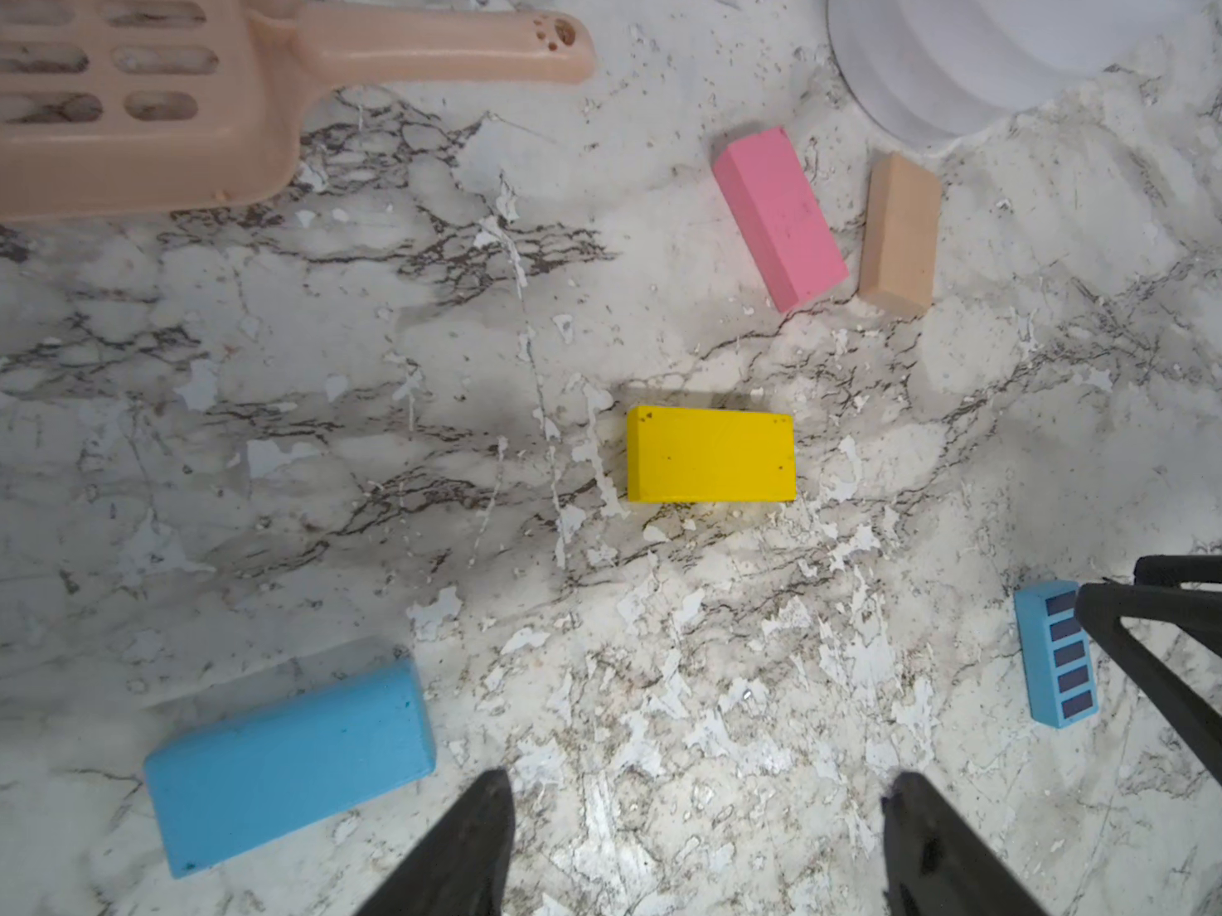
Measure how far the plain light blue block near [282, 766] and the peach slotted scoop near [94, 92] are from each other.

The actual distance between the plain light blue block near [282, 766] and the peach slotted scoop near [94, 92] is close to 6.2 inches.

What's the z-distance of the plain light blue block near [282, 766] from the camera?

Along the camera's viewing axis, the plain light blue block near [282, 766] is 5.6 inches out.

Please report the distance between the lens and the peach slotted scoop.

Seen from the camera, the peach slotted scoop lies at a depth of 5.2 inches.

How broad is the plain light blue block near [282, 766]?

Measured across, the plain light blue block near [282, 766] comes to 1.2 inches.

